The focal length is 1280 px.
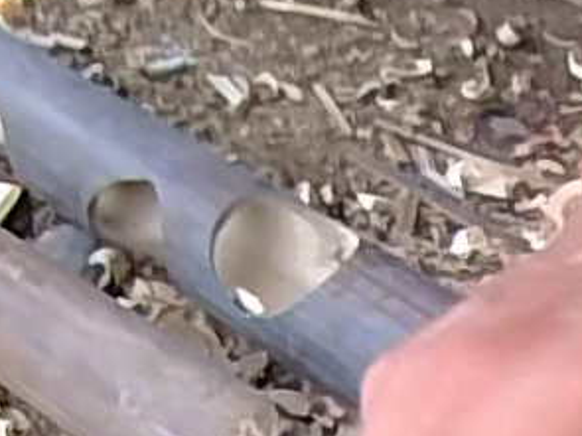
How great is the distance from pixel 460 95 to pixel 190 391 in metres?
0.396

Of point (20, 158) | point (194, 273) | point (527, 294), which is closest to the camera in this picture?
point (527, 294)

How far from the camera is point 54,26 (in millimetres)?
880

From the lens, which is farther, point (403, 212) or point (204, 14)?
point (204, 14)

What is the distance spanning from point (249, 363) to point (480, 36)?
0.374 m

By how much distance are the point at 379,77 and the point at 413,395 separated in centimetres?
65.8

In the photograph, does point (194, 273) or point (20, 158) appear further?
point (20, 158)

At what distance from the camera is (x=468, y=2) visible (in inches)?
37.23

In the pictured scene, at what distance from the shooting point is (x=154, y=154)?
63.9 centimetres

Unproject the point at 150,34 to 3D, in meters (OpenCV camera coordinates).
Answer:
(-0.097, -0.128, 0.889)

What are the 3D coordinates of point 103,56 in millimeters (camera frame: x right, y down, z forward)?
(-128, -111, 871)

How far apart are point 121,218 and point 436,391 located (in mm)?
503

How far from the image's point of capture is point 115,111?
0.661 metres

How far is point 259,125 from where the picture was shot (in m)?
0.815

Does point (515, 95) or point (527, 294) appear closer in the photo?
point (527, 294)

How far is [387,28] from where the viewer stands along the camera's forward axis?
91.0 cm

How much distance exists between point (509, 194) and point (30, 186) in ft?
0.927

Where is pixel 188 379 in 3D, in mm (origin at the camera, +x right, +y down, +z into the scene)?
(-43, 69, 539)

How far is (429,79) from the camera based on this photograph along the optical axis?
87.3 cm

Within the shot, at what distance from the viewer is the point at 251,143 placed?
79.1 centimetres

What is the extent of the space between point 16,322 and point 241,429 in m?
0.116

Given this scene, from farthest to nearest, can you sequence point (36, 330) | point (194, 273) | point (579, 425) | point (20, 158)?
point (20, 158), point (194, 273), point (36, 330), point (579, 425)

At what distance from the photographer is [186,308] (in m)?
0.653
